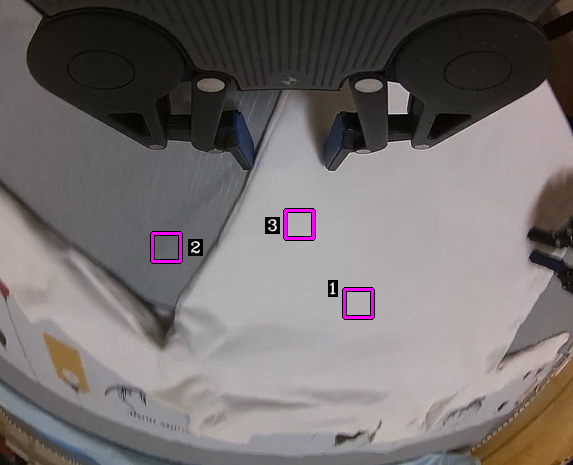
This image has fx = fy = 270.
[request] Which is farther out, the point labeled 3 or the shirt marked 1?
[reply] shirt marked 1
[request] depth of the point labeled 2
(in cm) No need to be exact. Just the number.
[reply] 18
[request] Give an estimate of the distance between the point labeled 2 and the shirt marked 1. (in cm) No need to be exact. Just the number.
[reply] 16
